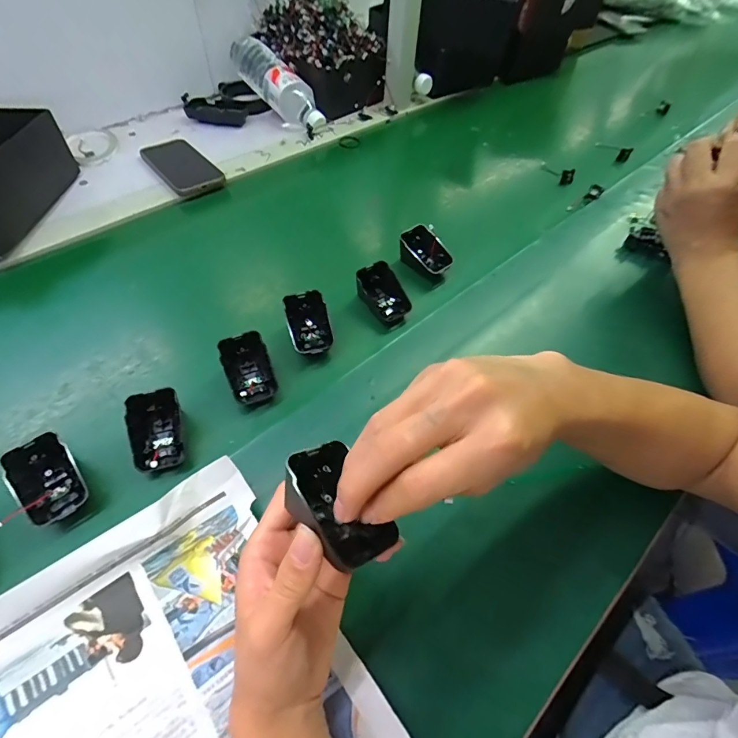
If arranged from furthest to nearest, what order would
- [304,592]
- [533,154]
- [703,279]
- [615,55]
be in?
[615,55] → [533,154] → [703,279] → [304,592]

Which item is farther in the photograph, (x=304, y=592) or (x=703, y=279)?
(x=703, y=279)

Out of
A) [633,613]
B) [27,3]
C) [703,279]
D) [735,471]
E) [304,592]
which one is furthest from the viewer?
[27,3]

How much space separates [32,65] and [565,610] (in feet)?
3.738

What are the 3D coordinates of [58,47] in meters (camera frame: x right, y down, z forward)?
(-0.553, -0.573, 0.736)

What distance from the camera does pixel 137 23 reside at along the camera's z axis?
0.728m

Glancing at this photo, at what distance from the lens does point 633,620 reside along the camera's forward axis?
16.95 inches

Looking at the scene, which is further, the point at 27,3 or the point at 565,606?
the point at 27,3

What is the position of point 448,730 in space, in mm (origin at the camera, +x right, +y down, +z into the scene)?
(53, 243, 278)

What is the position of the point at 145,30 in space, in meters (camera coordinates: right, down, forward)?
(-0.399, -0.602, 0.736)

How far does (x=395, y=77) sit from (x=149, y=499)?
0.792 metres

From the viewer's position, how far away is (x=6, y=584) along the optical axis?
312 mm

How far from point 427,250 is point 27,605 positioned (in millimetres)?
506

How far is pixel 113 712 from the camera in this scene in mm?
269

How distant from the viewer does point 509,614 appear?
12.58 inches

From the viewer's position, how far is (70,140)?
0.682 metres

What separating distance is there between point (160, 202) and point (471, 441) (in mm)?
605

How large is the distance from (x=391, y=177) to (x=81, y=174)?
1.873 ft

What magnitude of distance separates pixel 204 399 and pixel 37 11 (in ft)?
2.614

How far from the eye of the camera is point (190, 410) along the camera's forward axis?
41.3 cm

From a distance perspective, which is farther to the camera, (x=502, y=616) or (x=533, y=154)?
(x=533, y=154)

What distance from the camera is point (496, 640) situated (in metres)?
0.310

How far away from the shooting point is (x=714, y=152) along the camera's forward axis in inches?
17.59
